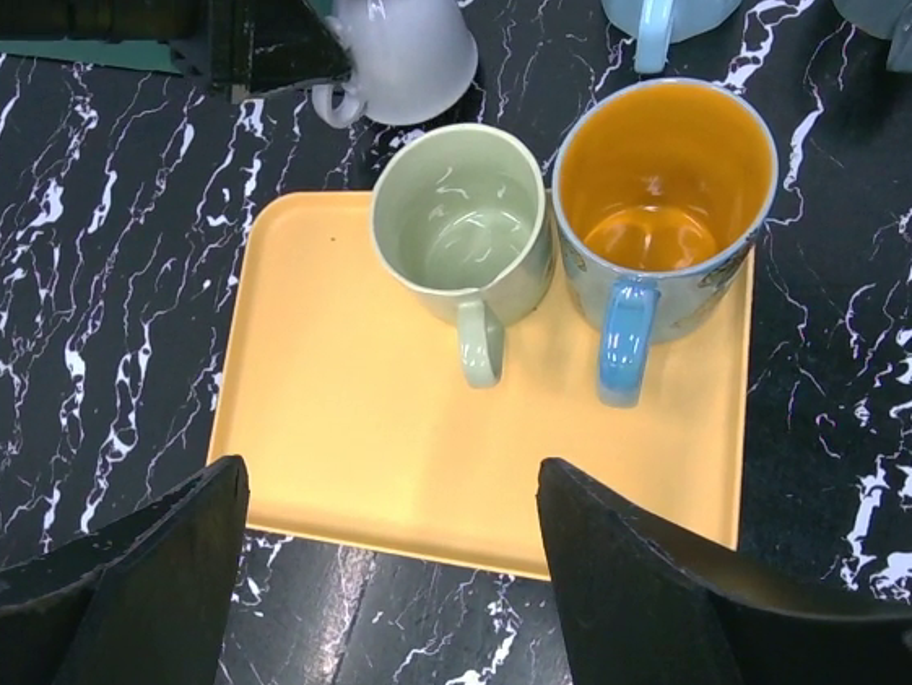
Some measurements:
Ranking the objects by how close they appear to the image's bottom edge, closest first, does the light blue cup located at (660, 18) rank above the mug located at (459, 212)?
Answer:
no
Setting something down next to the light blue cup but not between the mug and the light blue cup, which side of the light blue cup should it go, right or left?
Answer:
right
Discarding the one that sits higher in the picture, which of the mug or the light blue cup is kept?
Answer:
the mug
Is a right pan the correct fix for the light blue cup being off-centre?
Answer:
yes
